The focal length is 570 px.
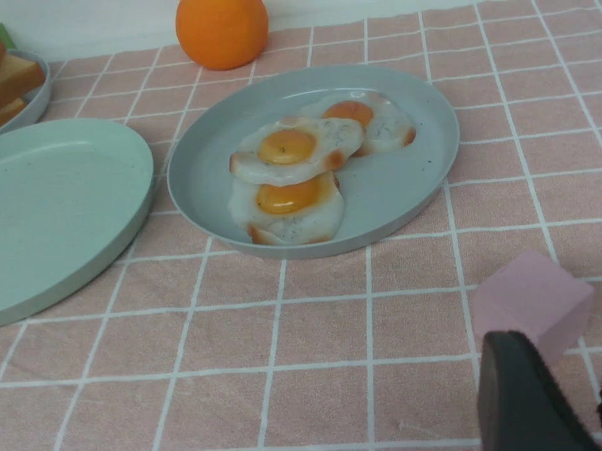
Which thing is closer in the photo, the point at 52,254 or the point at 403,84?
the point at 52,254

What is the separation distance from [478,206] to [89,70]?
0.39 meters

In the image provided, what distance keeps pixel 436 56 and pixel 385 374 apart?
0.936ft

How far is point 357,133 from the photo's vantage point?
362 millimetres

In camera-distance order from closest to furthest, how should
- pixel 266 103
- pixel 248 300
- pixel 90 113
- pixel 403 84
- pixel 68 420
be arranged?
pixel 68 420 < pixel 248 300 < pixel 403 84 < pixel 266 103 < pixel 90 113

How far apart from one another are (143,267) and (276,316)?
0.09m

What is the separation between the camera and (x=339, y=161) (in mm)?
350

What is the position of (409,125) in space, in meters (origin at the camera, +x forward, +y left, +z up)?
(0.377, -0.072, 0.067)

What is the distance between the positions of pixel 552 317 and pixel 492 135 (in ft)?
0.57

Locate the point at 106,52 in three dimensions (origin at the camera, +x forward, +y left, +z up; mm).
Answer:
(564, 185, 165)

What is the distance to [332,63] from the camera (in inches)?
18.55

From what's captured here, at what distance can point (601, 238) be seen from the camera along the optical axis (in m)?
0.29

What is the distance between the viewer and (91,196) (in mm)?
395

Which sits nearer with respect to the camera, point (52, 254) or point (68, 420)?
point (68, 420)

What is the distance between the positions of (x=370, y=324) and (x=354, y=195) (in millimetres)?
96

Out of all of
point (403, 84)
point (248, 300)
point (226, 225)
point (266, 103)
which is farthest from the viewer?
point (266, 103)

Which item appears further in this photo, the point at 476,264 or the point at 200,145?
the point at 200,145

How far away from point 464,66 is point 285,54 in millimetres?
155

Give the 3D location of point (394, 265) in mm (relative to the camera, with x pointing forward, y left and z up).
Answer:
(302, -50, -22)

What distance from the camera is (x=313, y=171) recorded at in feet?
1.14

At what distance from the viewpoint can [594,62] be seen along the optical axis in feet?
1.31

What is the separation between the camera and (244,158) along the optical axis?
36.2 cm

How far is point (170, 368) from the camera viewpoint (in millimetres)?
285
